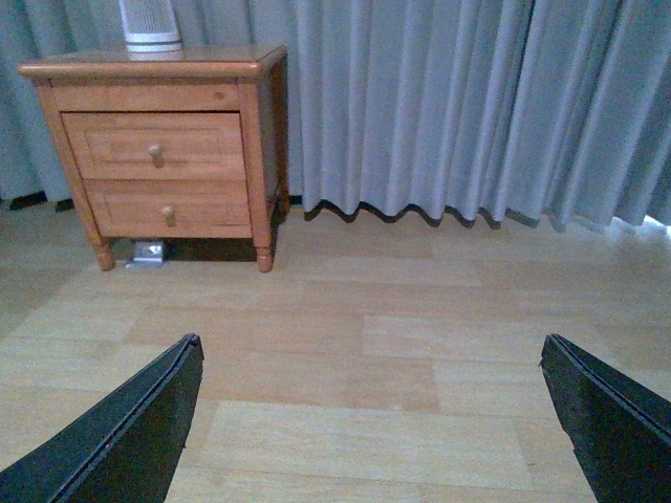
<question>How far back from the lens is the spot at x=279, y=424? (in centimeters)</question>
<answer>70.1 cm</answer>
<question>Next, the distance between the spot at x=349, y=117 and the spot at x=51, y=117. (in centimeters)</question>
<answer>68.4 cm</answer>
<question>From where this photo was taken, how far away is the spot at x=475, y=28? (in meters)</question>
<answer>0.987 m</answer>
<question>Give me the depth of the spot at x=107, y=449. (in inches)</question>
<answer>2.6 in</answer>
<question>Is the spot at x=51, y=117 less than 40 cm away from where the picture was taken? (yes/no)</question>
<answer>no</answer>
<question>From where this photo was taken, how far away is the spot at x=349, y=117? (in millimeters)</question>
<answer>1121 mm</answer>
